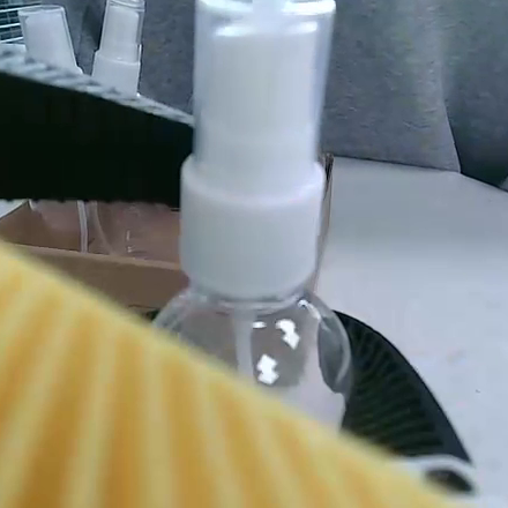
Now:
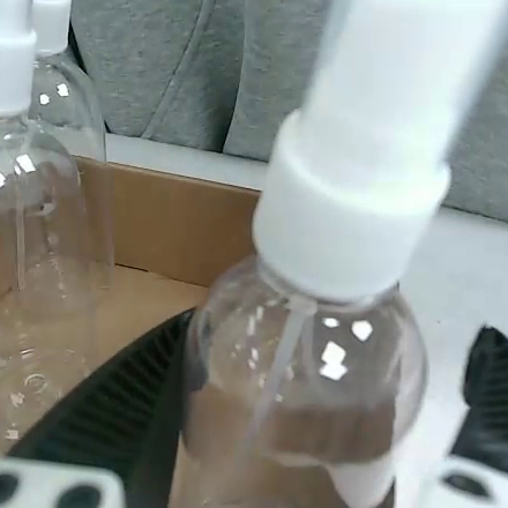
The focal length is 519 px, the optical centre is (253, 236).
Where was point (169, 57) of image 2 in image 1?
[183, 68]
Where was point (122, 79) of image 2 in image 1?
[150, 89]
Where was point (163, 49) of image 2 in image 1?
[178, 63]
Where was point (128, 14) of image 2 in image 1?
[152, 41]
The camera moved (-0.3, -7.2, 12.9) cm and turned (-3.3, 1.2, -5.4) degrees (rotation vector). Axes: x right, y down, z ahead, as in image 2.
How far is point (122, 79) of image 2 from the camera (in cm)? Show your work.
Same point in image 1: (150, 89)
Lens distortion: small
Without the rotation = (150, 89) rotated by (3.3, -1.2, 5.4) degrees = (153, 46)
Disparity in y = 46 - 79 = -33 px
Pixels from centre = 46 - 236 = -190 px
Depth = (focal length * move down - pixels from centre * move ahead) / disparity = (519 * (-7.2) - (-190) * 12.9) / (-33) = (-3736.8 - (-2451)) / (-33) = -1285.8 / (-33) = 39.0 cm
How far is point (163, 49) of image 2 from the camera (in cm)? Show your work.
Same point in image 1: (178, 63)
Lens distortion: small
Without the rotation = (178, 63) rotated by (3.3, -1.2, 5.4) degrees = (184, 22)
Disparity in y = 22 - 49 = -27 px
Pixels from centre = 22 - 236 = -214 px
Depth = (focal length * move down - pixels from centre * move ahead) / disparity = (519 * (-7.2) - (-214) * 12.9) / (-27) = (-3736.8 - (-2760.6)) / (-27) = -976.2 / (-27) = 36.2 cm
